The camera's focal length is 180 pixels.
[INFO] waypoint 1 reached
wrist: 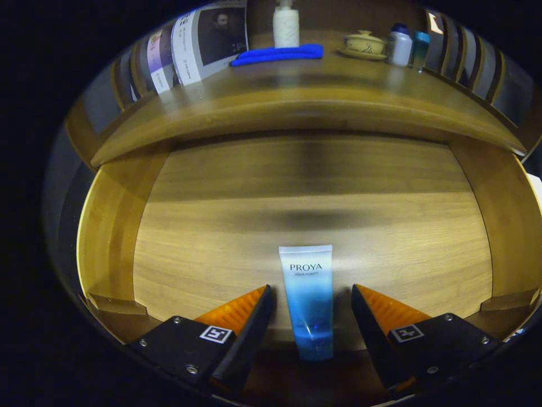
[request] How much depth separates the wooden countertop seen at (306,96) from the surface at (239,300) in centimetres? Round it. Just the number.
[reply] 2
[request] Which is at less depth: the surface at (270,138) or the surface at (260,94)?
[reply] surface at (260,94)
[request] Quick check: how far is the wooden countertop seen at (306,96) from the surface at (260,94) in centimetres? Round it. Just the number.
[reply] 3
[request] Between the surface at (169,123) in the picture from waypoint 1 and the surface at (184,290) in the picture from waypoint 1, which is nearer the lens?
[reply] surface at (169,123) in the picture from waypoint 1
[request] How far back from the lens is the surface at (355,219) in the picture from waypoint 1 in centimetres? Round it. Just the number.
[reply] 17
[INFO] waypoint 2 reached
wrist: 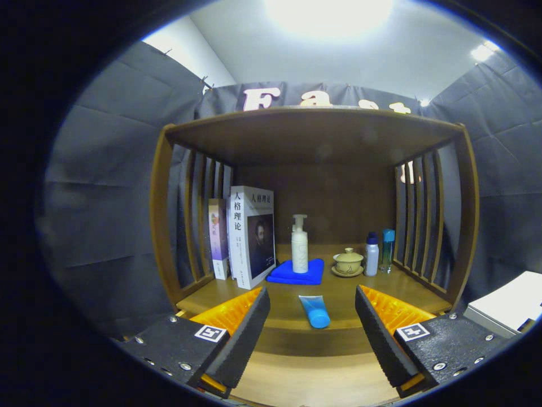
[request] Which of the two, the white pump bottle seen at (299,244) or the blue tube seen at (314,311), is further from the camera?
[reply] white pump bottle
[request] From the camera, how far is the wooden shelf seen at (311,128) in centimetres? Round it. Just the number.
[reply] 30
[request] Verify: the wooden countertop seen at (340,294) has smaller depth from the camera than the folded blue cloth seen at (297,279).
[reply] Yes
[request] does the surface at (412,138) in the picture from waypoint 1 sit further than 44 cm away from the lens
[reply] No
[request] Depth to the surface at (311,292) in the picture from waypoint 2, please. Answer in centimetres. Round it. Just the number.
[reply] 37
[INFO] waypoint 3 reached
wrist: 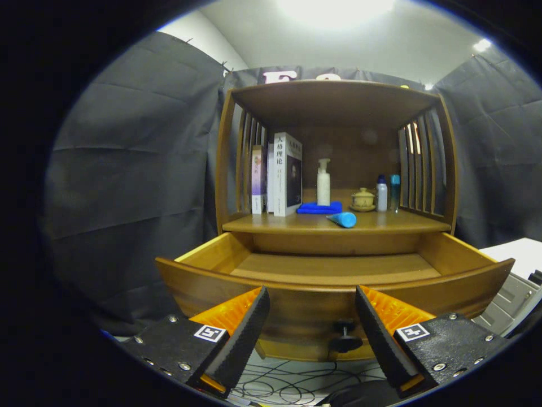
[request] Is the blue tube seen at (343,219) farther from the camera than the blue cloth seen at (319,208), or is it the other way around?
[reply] blue cloth
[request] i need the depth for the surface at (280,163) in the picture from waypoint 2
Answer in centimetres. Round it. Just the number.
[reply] 58
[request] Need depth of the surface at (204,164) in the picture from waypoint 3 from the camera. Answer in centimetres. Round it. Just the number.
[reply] 106
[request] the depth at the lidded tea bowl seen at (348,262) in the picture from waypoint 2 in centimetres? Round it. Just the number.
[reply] 42
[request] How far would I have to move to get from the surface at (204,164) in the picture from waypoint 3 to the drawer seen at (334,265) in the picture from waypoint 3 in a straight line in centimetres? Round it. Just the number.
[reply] 98
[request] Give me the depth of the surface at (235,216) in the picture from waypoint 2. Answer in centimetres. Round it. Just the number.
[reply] 41
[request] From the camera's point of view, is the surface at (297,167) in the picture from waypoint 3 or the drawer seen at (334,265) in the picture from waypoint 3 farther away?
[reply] surface at (297,167) in the picture from waypoint 3
